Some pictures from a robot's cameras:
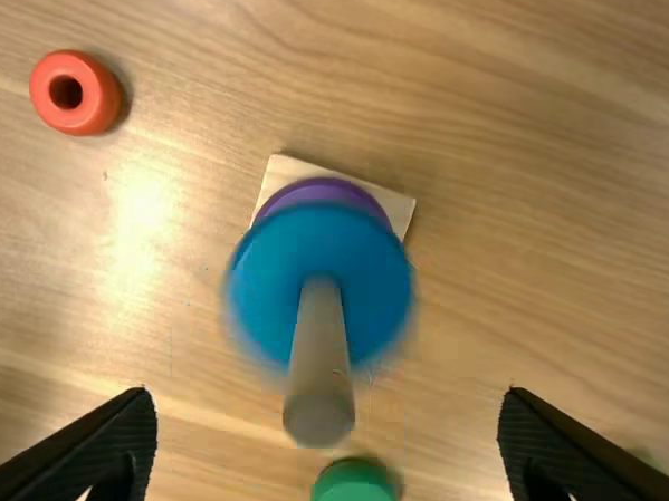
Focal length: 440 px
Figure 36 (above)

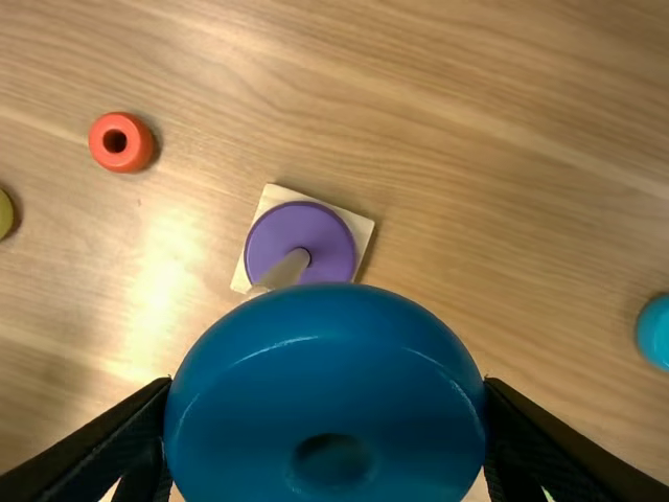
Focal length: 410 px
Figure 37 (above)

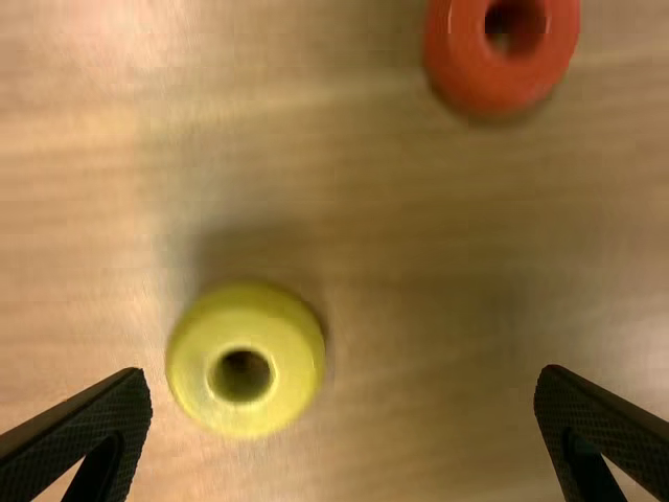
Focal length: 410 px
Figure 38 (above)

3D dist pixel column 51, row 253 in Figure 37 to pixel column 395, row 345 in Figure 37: 33.3 centimeters
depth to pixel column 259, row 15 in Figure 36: 23.2 centimeters
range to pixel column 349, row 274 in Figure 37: 27.6 centimeters
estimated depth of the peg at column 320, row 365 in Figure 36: 9.1 centimeters
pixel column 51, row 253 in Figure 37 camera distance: 31.3 centimeters
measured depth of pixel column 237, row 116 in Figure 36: 24.3 centimeters
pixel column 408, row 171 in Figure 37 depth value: 30.8 centimeters
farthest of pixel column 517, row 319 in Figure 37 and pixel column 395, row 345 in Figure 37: pixel column 517, row 319 in Figure 37
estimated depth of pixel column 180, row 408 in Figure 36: 28.1 centimeters
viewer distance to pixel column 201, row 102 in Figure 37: 30.1 centimeters
